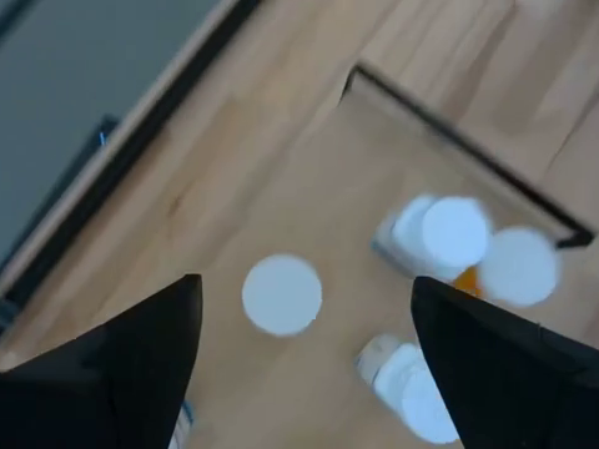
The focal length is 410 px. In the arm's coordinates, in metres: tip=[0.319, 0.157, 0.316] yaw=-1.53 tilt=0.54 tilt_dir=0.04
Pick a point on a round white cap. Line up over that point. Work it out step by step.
Round white cap: at (282, 288)
Where the gripper would land: (297, 302)
Offset right in the picture ~ -0.008 m
Offset up in the picture ~ 0.007 m
Picture right, in the arm's axes = (cos(yaw), sin(yaw)) = (cos(-1.53), sin(-1.53)) = (0.041, -0.999)
Picture up, in the arm's axes = (-sin(yaw), cos(yaw)) = (0.999, 0.041)
Move = offset right * picture right + offset up * picture up = -0.008 * (0.041, -0.999) + 0.007 * (0.999, 0.041) = (0.007, 0.008) m
New position = tip + move = (0.319, 0.157) + (0.007, 0.008) = (0.326, 0.165) m
Distance to move = sqrt(0.007**2 + 0.008**2) = 0.011 m
Lined up before moving (within 0.02 m)? 0.011 < 0.02, so yes
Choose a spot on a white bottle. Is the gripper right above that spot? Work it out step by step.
White bottle: at (391, 362)
Where the gripper would land: (297, 302)
Offset right in the picture ~ 0.054 m
Offset up in the picture ~ -0.034 m
Picture right, in the arm's axes = (cos(yaw), sin(yaw)) = (cos(-1.53), sin(-1.53)) = (0.041, -0.999)
Picture up, in the arm's axes = (-sin(yaw), cos(yaw)) = (0.999, 0.041)
Move = offset right * picture right + offset up * picture up = 0.054 * (0.041, -0.999) + (-0.034) * (0.999, 0.041) = (-0.032, -0.055) m
New position = tip + move = (0.319, 0.157) + (-0.032, -0.055) = (0.287, 0.102) m
Distance to move = sqrt((-0.032)**2 + (-0.055)**2) = 0.064 m
Lined up (within 0.02 m)? 0.064 >= 0.02, so no
